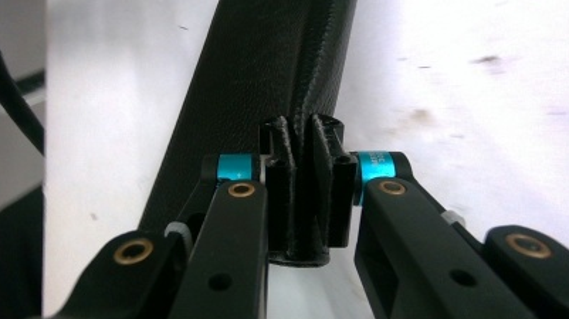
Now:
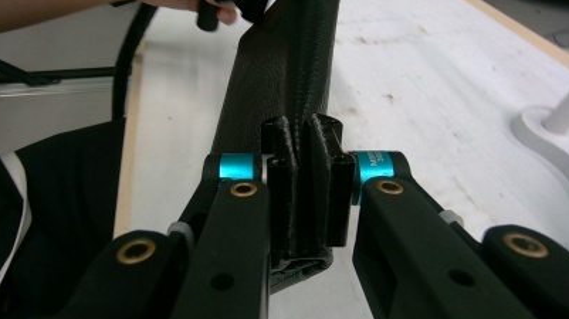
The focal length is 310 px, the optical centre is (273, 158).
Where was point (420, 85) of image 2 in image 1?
[549, 13]
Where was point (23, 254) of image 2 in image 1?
out of view
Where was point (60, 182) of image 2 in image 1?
[14, 290]
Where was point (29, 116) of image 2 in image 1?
hidden
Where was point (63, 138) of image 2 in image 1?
[7, 216]
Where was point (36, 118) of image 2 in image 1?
hidden
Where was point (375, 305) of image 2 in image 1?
on the gripper
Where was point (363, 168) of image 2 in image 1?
on the gripper
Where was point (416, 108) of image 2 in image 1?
[557, 74]
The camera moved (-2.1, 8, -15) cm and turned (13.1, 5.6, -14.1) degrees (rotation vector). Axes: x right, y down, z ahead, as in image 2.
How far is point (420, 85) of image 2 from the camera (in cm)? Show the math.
Match in image 1: (549, 13)
Lens distortion: small
With the camera's turn undone = (549, 13) rotated by (-13.1, -5.6, 14.1) degrees = (502, 157)
Parallax in x = 502 - 420 = 82 px
Pixels from centre = 502 - 273 = 229 px
Depth = (focal length * move right - pixels from centre * move ahead) / parallax = (310 * (-2.1) - 229 * (-15)) / 82 = (-651 - (-3435)) / 82 = 2784 / 82 = 34.0 cm
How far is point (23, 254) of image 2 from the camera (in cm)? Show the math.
Match in image 1: out of view, so can't triangulate
Estimated depth: about 31.7 cm
